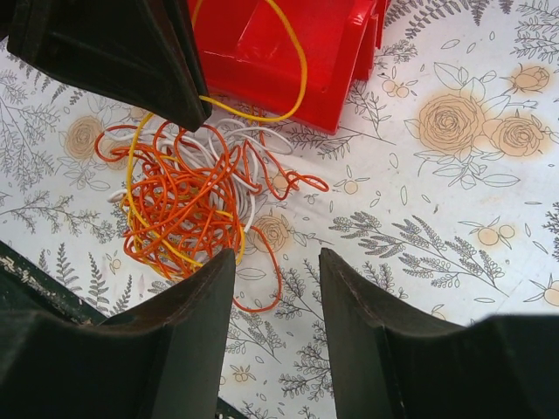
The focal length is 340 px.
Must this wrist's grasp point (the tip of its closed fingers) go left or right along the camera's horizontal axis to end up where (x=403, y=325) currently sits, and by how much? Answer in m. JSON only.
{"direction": "right", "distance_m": 0.027}

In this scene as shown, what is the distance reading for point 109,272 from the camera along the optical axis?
266 mm

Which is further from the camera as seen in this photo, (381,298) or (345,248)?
(345,248)

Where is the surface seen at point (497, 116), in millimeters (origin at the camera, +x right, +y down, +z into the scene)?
(140, -63, 219)

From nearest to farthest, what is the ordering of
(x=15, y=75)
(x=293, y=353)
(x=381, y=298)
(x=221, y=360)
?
1. (x=381, y=298)
2. (x=221, y=360)
3. (x=293, y=353)
4. (x=15, y=75)

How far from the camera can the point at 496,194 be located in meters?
0.212

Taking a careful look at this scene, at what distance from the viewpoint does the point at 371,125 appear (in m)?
0.237

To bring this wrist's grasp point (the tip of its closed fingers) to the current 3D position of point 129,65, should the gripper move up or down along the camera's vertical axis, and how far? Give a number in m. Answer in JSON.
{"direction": "up", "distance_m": 0.085}

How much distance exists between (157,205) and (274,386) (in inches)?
5.53

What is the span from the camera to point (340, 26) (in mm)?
254

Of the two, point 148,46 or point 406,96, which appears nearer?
point 148,46

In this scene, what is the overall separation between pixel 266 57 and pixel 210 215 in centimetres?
13.5

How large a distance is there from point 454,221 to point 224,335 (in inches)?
6.49

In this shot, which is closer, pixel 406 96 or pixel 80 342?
pixel 80 342

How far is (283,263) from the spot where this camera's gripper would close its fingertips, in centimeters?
8.8

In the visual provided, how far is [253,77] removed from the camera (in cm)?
21.8

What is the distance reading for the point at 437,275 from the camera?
21.2cm

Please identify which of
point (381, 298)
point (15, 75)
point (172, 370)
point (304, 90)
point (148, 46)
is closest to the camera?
point (172, 370)

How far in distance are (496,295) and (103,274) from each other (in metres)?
0.275

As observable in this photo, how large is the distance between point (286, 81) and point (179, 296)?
16.0 cm

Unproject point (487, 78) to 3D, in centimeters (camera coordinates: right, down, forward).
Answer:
(13.8, -8.9, 22.4)

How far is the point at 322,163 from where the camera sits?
24.1 cm

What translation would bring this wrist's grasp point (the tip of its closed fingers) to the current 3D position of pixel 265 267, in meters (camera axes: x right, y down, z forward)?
(-0.008, 0.018, 0.089)

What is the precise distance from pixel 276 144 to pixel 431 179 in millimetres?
109

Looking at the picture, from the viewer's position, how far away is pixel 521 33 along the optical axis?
224 millimetres

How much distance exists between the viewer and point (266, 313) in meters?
0.233

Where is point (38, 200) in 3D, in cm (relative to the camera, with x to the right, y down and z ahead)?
(-20.9, -1.1, 29.5)
